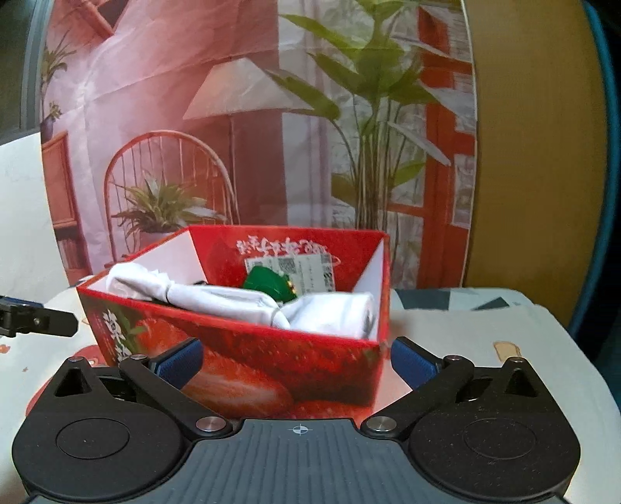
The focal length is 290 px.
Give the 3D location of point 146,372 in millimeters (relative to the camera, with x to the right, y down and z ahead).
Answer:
(-47, 31, 77)

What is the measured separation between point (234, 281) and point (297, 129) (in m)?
0.316

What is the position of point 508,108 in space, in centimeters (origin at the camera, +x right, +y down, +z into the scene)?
(39.7, -30.5, 37.2)

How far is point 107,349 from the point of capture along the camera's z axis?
266 millimetres

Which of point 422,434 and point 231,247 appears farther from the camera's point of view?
point 231,247

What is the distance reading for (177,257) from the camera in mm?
407

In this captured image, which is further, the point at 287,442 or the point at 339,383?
the point at 339,383

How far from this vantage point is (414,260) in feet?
1.873

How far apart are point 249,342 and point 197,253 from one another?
303 millimetres

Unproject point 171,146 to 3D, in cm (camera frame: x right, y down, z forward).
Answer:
(-28.5, -28.2, 56.9)

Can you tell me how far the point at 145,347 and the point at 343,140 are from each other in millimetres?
482

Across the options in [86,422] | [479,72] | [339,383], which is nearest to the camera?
[86,422]

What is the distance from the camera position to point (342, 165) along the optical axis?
535mm

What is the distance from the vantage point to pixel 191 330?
19.9 cm

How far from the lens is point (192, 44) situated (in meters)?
0.459

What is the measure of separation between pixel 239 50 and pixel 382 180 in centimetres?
40.2

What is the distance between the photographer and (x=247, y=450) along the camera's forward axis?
49 millimetres

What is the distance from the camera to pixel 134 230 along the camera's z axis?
680 millimetres

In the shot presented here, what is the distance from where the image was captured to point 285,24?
1.380ft

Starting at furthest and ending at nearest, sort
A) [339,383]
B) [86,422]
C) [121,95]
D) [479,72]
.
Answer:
1. [121,95]
2. [479,72]
3. [339,383]
4. [86,422]

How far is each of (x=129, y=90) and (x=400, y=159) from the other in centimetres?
65.2

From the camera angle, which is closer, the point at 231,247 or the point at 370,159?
the point at 231,247

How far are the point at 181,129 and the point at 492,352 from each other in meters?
0.703
